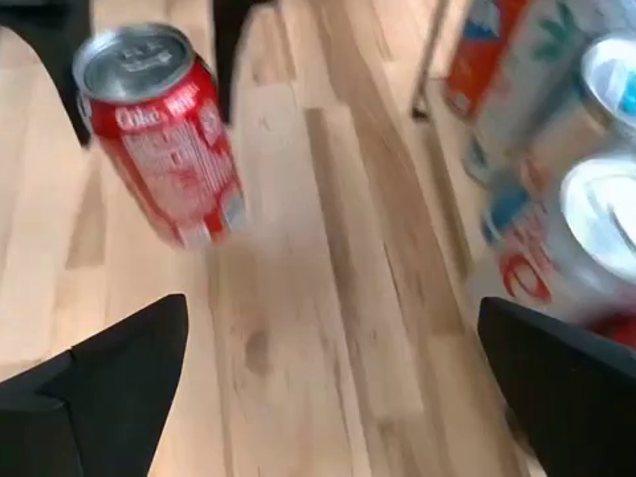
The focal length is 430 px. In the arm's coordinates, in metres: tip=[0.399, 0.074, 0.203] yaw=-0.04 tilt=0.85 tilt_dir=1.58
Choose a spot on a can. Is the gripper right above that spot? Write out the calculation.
Can: at (606, 249)
Going straight down, the gripper lands at: (338, 409)
Error right in the image: about 0.101 m
Error up in the image: about 0.036 m
Image right, in the arm's axes = (cos(yaw), sin(yaw)) = (cos(-0.04), sin(-0.04)) = (0.999, -0.040)
Image up, in the arm's axes = (-sin(yaw), cos(yaw)) = (0.040, 0.999)
Move = error right * image right + error up * image up = 0.101 * (0.999, -0.040) + 0.036 * (0.040, 0.999) = (0.102, 0.032) m
Goal = tip + move = (0.399, 0.074) + (0.102, 0.032) = (0.501, 0.106) m
Distance to move = sqrt(0.102^2 + 0.032^2) = 0.107 m
Lined up (within 0.02 m)? 0.107 >= 0.02, so no
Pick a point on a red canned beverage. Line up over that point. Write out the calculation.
Red canned beverage: at (150, 110)
Going straight down, the gripper lands at: (338, 409)
Error right in the image: about -0.078 m
Error up in the image: about 0.100 m
Image right, in the arm's axes = (cos(yaw), sin(yaw)) = (cos(-0.04), sin(-0.04)) = (0.999, -0.040)
Image up, in the arm's axes = (-sin(yaw), cos(yaw)) = (0.040, 0.999)
Move = error right * image right + error up * image up = -0.078 * (0.999, -0.040) + 0.100 * (0.040, 0.999) = (-0.074, 0.103) m
Goal = tip + move = (0.399, 0.074) + (-0.074, 0.103) = (0.325, 0.177) m
Distance to move = sqrt((-0.074)^2 + 0.103^2) = 0.127 m
Lined up before moving (within 0.02 m)? 0.127 >= 0.02, so no
